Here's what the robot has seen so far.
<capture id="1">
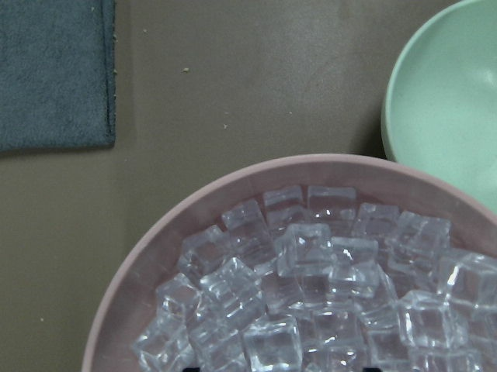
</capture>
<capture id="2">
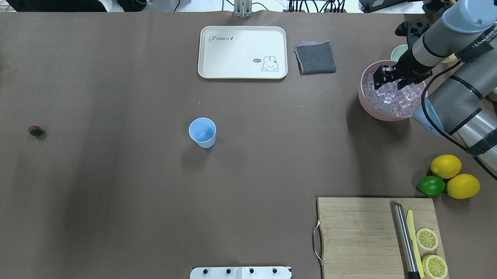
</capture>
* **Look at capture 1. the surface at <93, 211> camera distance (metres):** 0.249
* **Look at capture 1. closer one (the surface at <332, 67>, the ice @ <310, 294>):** ice @ <310, 294>
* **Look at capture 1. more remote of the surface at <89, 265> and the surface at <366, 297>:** surface at <89, 265>
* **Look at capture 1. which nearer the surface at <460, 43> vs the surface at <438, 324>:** surface at <438, 324>
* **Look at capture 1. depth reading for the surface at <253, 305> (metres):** 0.184
